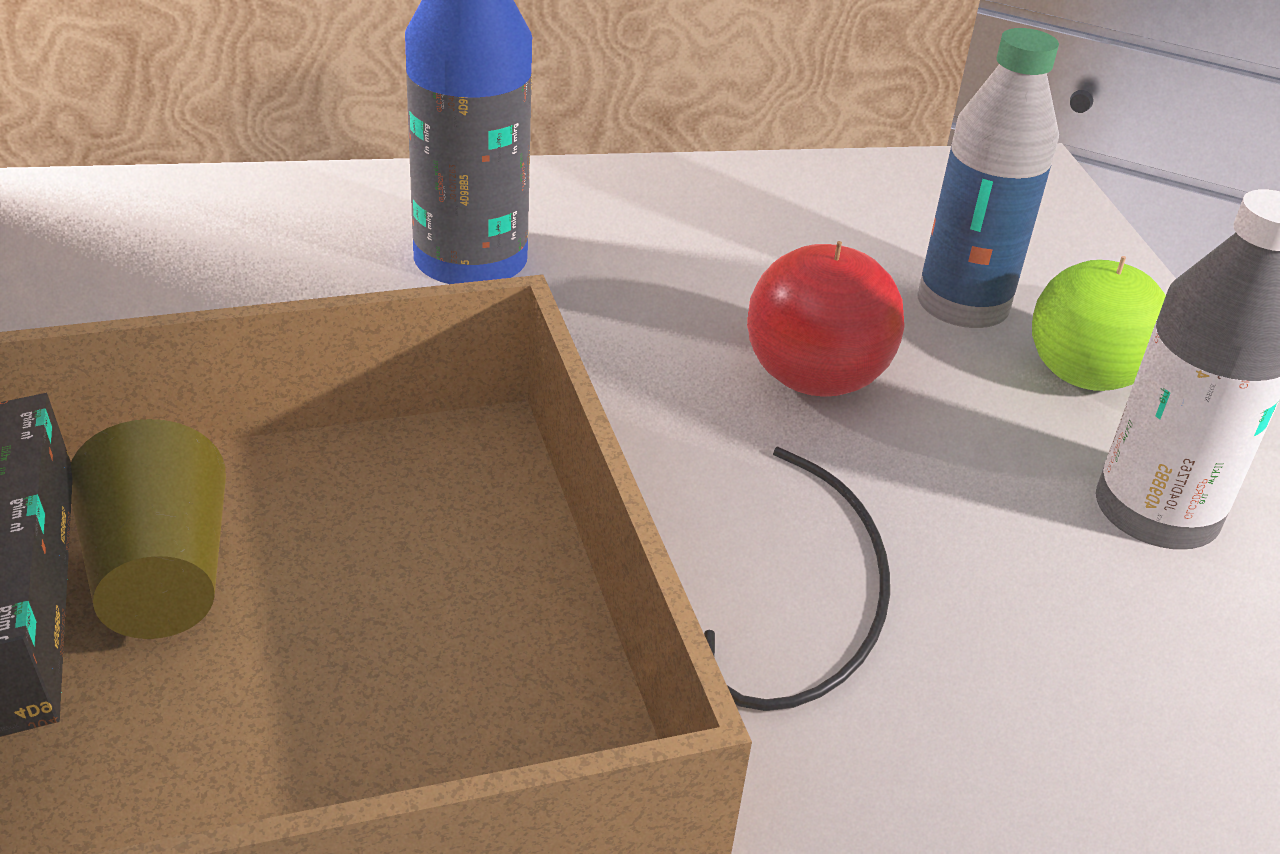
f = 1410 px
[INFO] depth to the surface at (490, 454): 706 mm
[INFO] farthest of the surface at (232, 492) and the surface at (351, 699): the surface at (232, 492)
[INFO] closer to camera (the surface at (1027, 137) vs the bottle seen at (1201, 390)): the bottle seen at (1201, 390)
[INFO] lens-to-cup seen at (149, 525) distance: 568 mm
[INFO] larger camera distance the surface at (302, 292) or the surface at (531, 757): the surface at (302, 292)
